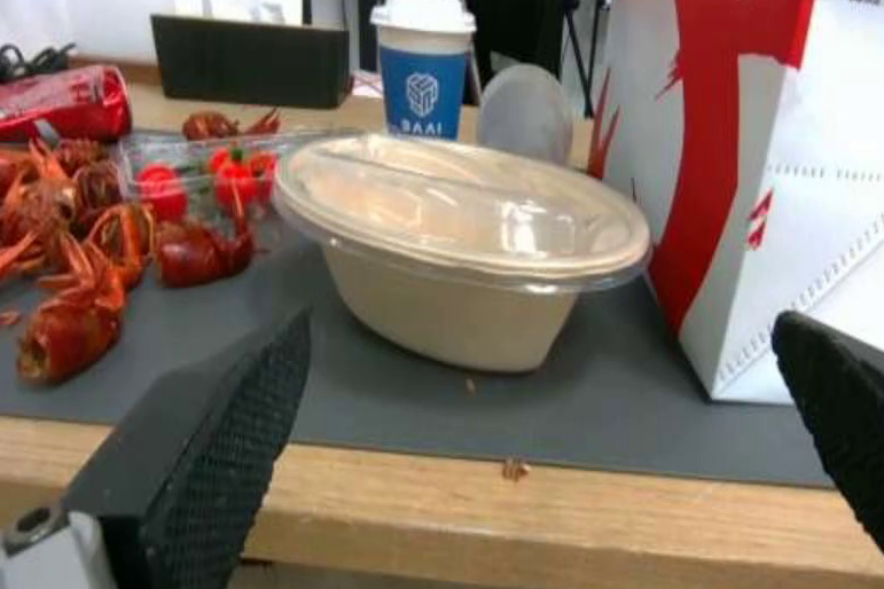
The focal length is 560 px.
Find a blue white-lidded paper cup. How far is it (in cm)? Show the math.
Position in the image: (424, 29)
Endpoints: (379, 59), (466, 67)
Apparent size = sqrt((466 - 379)**2 + (67 - 59)**2) = 87 px
Physical size ~ 7.4 cm
Distance = focal length * physical size / apparent size = 560 * 7.4 / 87 = 47.6 cm
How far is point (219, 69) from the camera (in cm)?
71.2
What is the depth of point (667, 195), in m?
0.336
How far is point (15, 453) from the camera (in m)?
0.230
